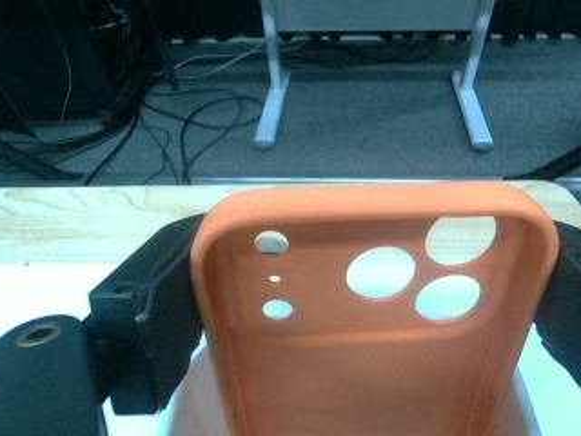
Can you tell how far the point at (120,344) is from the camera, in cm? 7.0 centimeters
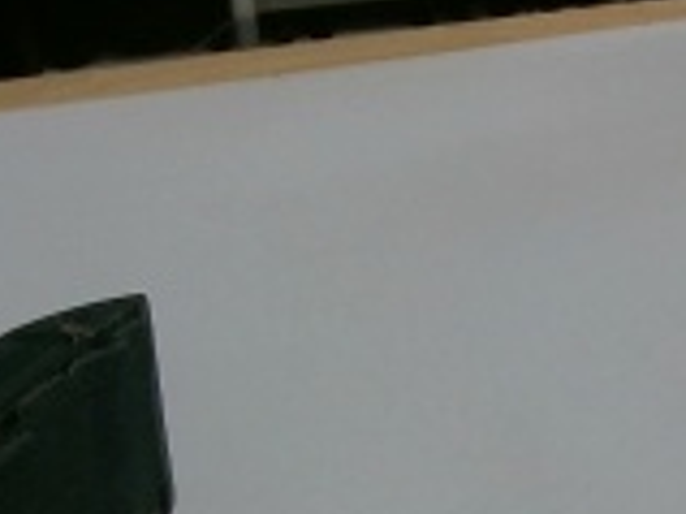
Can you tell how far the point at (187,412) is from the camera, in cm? 24.7 centimeters
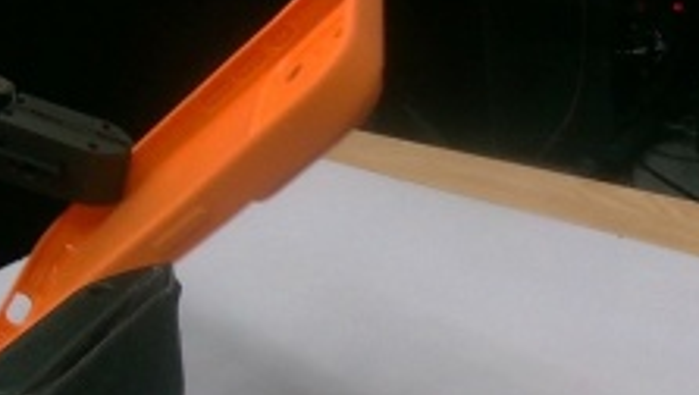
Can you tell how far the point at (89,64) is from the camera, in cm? 118.6 centimeters
